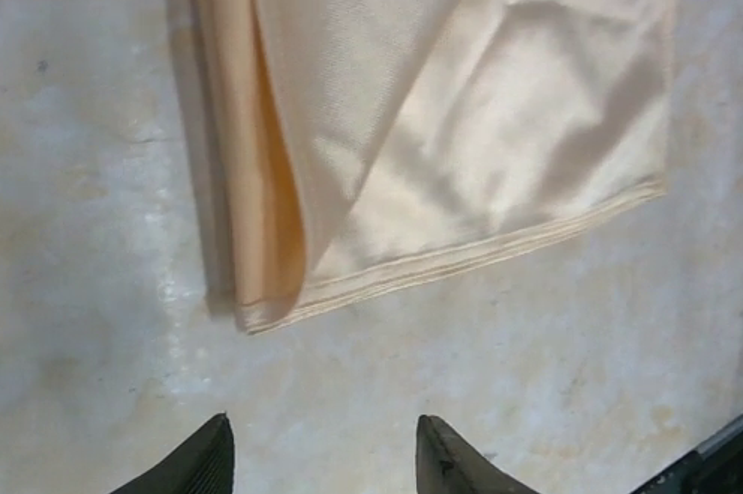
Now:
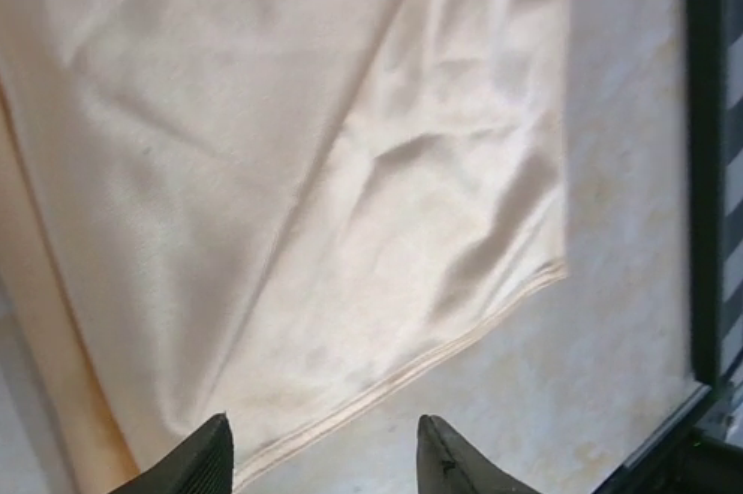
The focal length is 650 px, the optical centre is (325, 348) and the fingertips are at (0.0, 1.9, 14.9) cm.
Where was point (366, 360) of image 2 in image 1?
[483, 208]
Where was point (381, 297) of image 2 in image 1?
[501, 147]
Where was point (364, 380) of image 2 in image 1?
[480, 230]
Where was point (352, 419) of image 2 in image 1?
[465, 269]
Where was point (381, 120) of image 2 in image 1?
out of view
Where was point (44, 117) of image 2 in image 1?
out of view
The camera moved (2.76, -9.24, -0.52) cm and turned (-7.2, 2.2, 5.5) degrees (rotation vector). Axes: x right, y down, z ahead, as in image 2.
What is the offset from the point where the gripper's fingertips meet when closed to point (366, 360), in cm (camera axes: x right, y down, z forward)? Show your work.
In image 1: (483, 208)
Lens distortion: small
Without the rotation = (483, 208) rotated by (7.2, -2.2, -5.5) degrees = (444, 107)
Parallax in y = 107 - 360 = -253 px
Pixels from centre = 107 - 348 = -241 px
Depth = (focal length * move down - pixels from centre * move ahead) / parallax = (650 * (-9.24) - (-241) * (-0.52)) / (-253) = (-6006 - 125.32) / (-253) = -6131.32 / (-253) = 24.2 cm
Right of the camera = (x - centre x) * depth / focal length = (366 - 325) * 24.2 / 650 = 1.5 cm
Down from the camera = (y - centre y) * depth / focal length = (360 - 348) * 24.2 / 650 = 0.4 cm
From the fingertips = (right, down, depth) - fingertips = (1.5, 0.4, 24.2) - (0.0, 1.9, 14.9) = (1.5, -1.5, 9.3) cm
Would closing now pinch that exact spot? no
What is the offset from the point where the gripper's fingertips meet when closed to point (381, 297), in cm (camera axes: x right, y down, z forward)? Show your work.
In image 1: (501, 147)
Lens distortion: small
Without the rotation = (501, 147) rotated by (7.2, -2.2, -5.5) degrees = (458, 40)
Parallax in y = 40 - 297 = -257 px
Pixels from centre = 40 - 348 = -308 px
Depth = (focal length * move down - pixels from centre * move ahead) / parallax = (650 * (-9.24) - (-308) * (-0.52)) / (-257) = (-6006 - 160.16) / (-257) = -6166.16 / (-257) = 24.0 cm
Right of the camera = (x - centre x) * depth / focal length = (381 - 325) * 24.0 / 650 = 2.1 cm
Down from the camera = (y - centre y) * depth / focal length = (297 - 348) * 24.0 / 650 = -1.9 cm
From the fingertips = (right, down, depth) - fingertips = (2.1, -1.9, 24.0) - (0.0, 1.9, 14.9) = (2.1, -3.8, 9.1) cm
Would closing now pinch that exact spot? no
